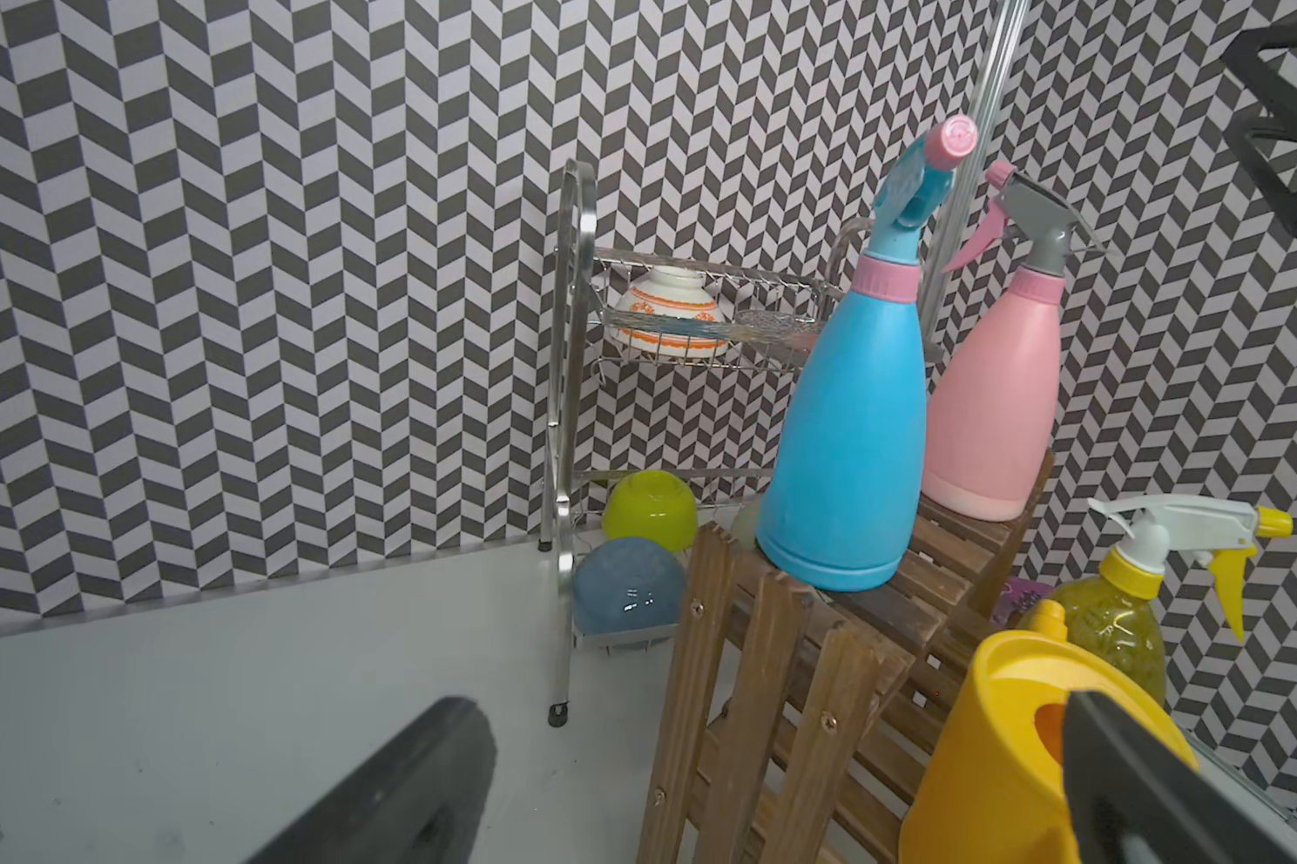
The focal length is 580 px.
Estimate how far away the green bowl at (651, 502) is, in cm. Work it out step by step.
Physical span ≈ 10.0 cm
Opposite edges: (609, 499), (696, 516)
Apparent span = √((696 - 609)² + (516 - 499)²) = 89 px
Distance from the camera = focal length × physical span / apparent span = 580 × 10.0 / 89 = 65.2 cm
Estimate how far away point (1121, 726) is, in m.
0.08
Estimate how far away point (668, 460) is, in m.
0.80
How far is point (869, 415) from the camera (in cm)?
26.5
